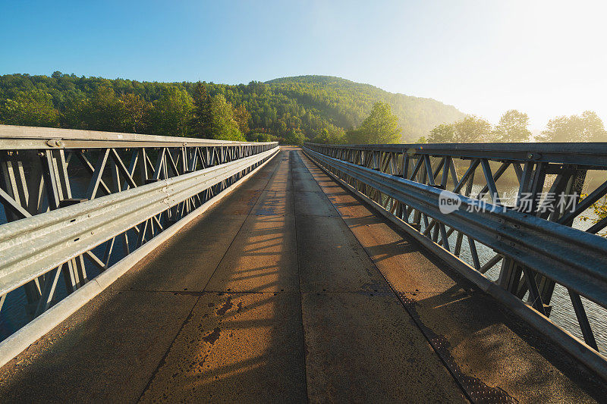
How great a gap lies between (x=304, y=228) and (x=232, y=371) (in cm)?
346

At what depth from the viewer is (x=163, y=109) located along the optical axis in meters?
63.8

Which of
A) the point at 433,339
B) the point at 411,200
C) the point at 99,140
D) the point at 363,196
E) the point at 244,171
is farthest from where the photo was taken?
the point at 244,171

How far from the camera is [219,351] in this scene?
2.06 metres

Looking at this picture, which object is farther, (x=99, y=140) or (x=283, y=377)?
(x=99, y=140)

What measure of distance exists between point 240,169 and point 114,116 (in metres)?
72.3

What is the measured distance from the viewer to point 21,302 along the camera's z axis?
9.30 metres

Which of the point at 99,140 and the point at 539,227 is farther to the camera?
the point at 99,140

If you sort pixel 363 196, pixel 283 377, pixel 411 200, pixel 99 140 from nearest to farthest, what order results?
pixel 283 377 → pixel 99 140 → pixel 411 200 → pixel 363 196

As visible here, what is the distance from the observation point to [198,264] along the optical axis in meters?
3.51

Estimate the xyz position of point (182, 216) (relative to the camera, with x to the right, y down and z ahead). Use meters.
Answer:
(-2.88, 0.34, 5.65)

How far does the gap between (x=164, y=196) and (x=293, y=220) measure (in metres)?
2.74

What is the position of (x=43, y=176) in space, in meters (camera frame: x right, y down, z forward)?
(-2.70, -0.27, 2.47)

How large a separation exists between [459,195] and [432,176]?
1356 millimetres

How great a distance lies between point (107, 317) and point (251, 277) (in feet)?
4.98

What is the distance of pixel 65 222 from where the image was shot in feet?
7.45

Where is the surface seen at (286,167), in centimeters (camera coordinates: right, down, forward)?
(-135, -270, 1881)

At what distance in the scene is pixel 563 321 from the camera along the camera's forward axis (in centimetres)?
802

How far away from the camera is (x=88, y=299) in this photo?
262 centimetres

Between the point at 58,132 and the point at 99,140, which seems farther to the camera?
the point at 99,140

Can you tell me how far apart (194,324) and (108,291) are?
132 cm

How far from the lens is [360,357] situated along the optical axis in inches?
80.5

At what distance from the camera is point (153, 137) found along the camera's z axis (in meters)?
4.23
